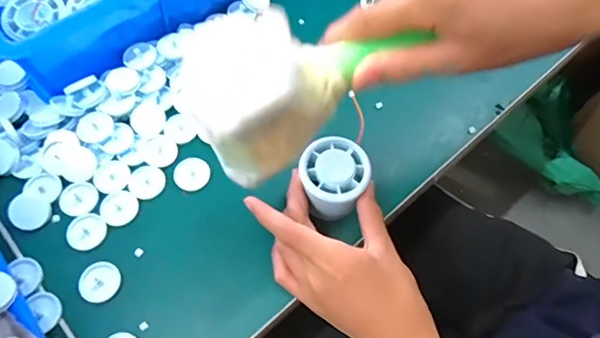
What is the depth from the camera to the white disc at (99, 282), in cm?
37.0
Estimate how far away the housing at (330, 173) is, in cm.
38.6
